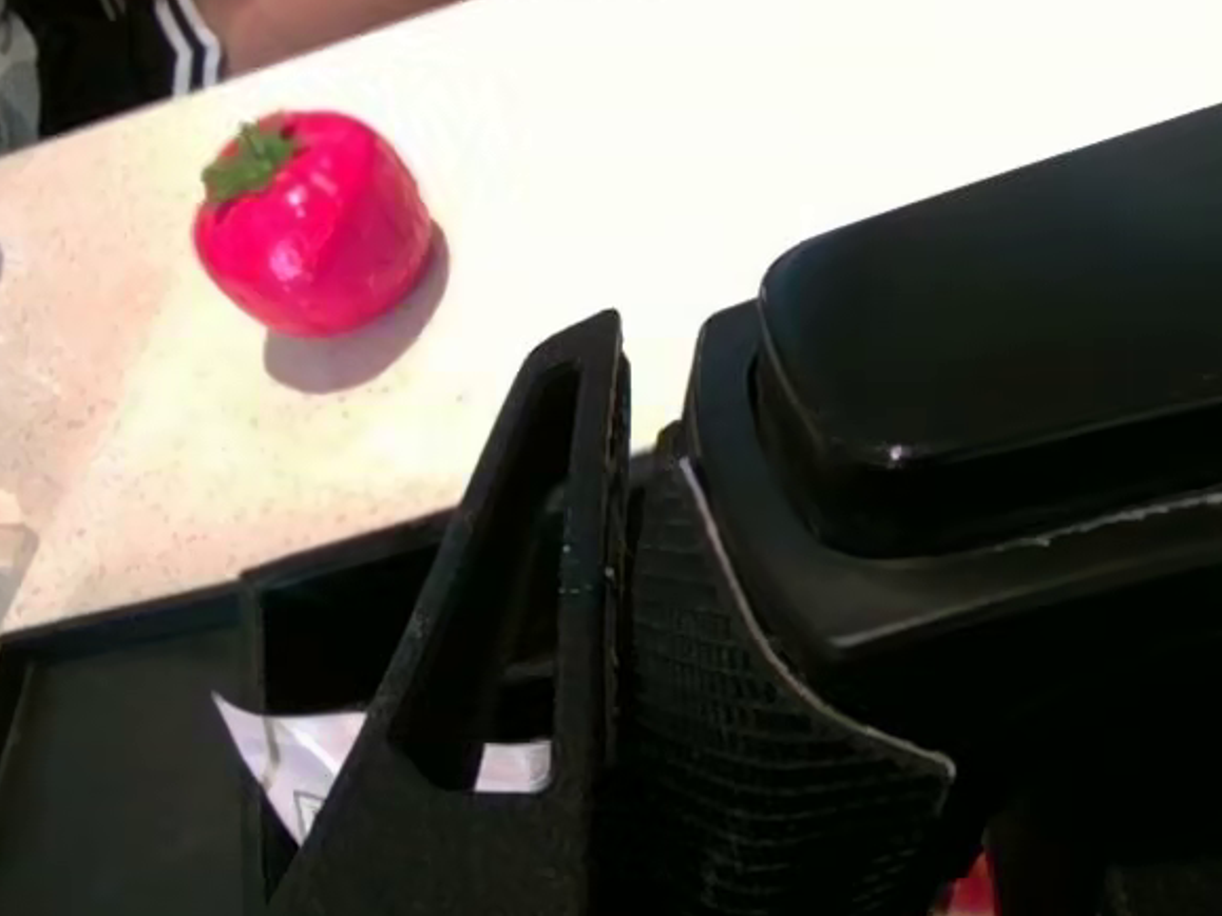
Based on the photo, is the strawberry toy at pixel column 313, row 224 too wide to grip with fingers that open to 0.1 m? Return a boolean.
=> false
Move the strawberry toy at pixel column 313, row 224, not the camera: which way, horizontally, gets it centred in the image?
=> right
